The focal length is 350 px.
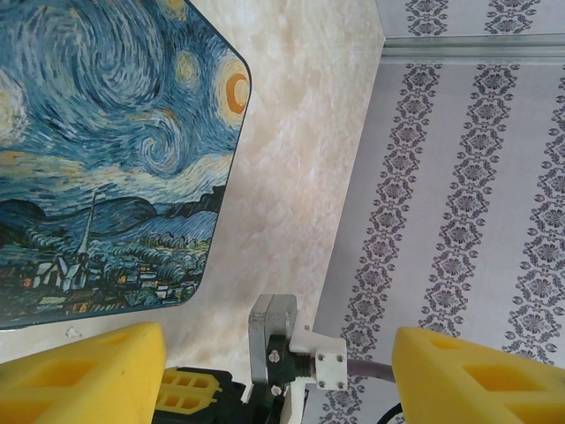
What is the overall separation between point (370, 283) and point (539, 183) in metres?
0.343

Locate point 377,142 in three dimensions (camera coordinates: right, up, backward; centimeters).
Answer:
(21.0, 15.1, -72.4)

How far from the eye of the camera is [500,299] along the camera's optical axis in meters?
0.588

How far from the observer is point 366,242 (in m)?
0.700

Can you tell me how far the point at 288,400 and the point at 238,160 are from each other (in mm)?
201

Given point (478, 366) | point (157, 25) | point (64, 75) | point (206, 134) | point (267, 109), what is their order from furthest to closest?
1. point (267, 109)
2. point (206, 134)
3. point (157, 25)
4. point (64, 75)
5. point (478, 366)

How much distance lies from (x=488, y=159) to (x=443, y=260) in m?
0.203

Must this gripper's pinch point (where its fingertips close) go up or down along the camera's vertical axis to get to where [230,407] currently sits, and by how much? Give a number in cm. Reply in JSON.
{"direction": "down", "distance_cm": 7.9}

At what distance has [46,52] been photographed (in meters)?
0.096

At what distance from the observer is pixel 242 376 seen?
420 millimetres

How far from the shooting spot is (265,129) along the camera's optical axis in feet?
1.155

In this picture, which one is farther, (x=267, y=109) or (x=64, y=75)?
(x=267, y=109)

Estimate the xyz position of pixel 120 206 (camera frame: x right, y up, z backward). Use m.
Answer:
(-0.058, 0.003, -0.129)

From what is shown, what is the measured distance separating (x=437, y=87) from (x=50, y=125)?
2.442 feet

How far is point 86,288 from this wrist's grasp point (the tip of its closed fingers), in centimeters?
7.6

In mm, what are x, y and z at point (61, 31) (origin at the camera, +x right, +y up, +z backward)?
(-62, 53, -98)

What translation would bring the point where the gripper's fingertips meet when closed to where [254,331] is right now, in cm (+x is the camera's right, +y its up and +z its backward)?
(-1.3, -2.8, -9.1)

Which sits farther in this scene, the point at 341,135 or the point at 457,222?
the point at 457,222

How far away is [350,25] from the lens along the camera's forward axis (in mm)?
498

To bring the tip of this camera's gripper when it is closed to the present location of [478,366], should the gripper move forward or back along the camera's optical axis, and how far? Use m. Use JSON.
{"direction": "back", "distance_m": 0.023}

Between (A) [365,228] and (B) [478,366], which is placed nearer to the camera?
(B) [478,366]

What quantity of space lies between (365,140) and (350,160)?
0.128 metres

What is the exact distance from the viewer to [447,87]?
2.246 feet

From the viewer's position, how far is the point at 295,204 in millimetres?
454

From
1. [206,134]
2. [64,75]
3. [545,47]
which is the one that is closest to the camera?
[64,75]

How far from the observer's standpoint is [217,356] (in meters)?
0.361
